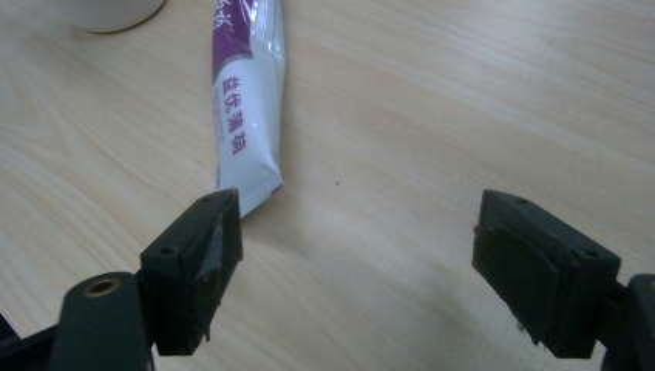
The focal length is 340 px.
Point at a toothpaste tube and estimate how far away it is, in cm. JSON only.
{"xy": [249, 33], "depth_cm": 16.6}
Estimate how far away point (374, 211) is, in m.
0.143
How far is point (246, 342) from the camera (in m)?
0.123
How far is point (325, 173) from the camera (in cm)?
15.4
